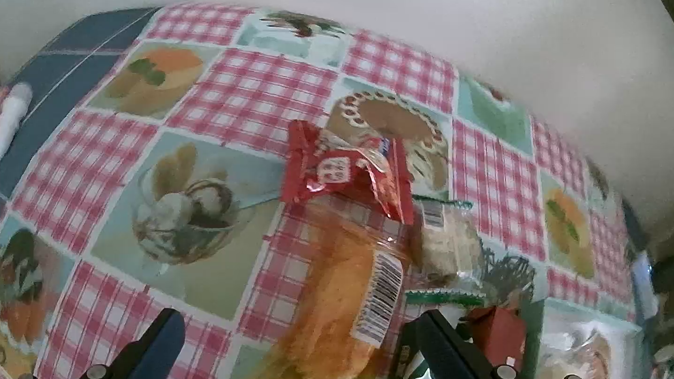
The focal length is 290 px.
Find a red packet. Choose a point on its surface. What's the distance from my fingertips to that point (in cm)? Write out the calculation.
Where the fingertips would meet: at (298, 306), depth ≈ 13.1 cm
Red packet: at (369, 172), depth ≈ 15.5 cm
Ahead = object depth - fingertip depth = 15.5 - 13.1 = 2.4 cm
Right of the fingertips ≈ 3.9 cm
Down from the fingertips ≈ -6.8 cm
Total distance = sqrt(ahead^2 + right^2 + down^2) = sqrt(2.4^2 + 3.9^2 + (-6.8)^2) = 8.2 cm
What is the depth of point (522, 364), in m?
0.14
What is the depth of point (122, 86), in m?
0.23
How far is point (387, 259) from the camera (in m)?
0.14
